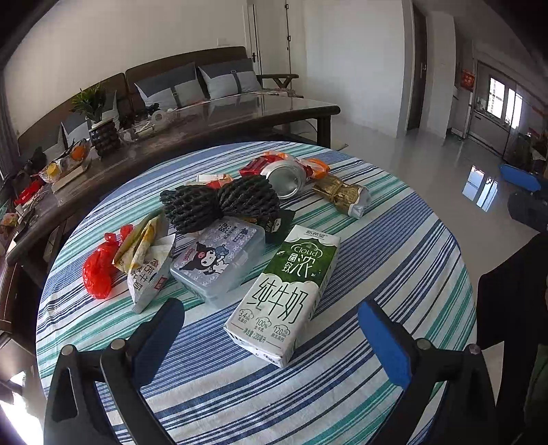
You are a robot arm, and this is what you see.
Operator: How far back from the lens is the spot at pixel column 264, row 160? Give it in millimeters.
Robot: 282 mm
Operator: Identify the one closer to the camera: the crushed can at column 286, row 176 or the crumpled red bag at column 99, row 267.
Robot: the crumpled red bag
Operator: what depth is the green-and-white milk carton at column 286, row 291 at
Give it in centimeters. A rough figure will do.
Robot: 15 cm
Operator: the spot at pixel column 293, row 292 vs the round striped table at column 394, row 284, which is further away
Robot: the round striped table at column 394, row 284
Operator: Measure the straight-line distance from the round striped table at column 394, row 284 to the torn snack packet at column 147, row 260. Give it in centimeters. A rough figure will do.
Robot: 25 cm
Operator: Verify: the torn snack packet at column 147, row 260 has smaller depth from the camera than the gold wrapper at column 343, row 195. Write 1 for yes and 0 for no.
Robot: 1
